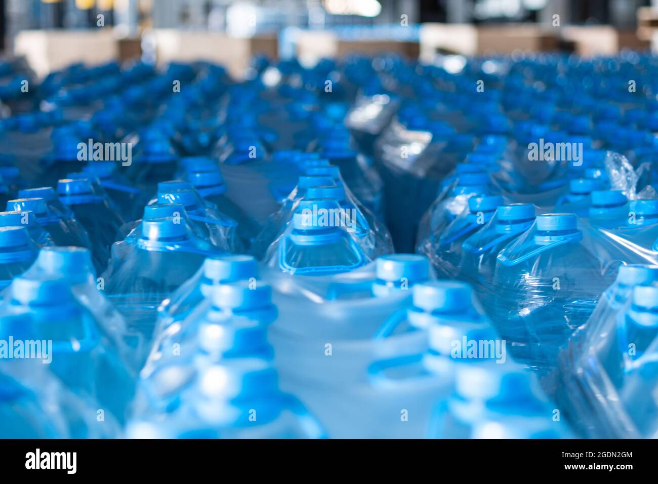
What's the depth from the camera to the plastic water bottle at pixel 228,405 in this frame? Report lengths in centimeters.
Close to 87.0 cm.
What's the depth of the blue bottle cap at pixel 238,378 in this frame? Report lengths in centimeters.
Close to 87.1 cm.
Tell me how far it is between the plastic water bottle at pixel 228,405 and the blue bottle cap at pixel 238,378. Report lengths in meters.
Roughly 0.018 m in a straight line.
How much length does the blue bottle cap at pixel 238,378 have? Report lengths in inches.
around 2.0 in
